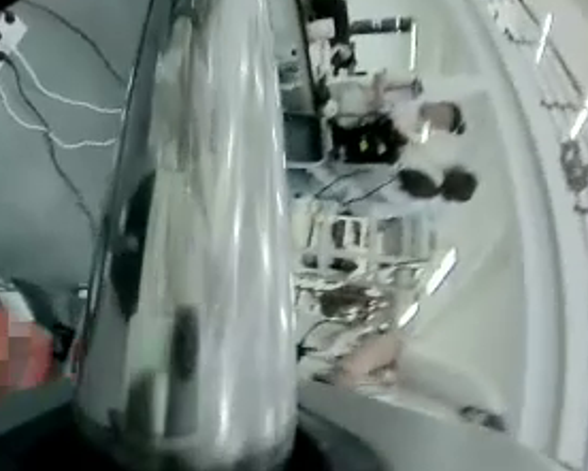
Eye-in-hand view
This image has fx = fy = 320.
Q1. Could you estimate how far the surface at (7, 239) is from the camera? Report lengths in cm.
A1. About 76.0 centimetres from the camera.

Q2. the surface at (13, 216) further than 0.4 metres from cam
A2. yes

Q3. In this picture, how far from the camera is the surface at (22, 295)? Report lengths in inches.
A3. Estimated at 21.4 inches.

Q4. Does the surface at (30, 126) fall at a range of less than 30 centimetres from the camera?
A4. no

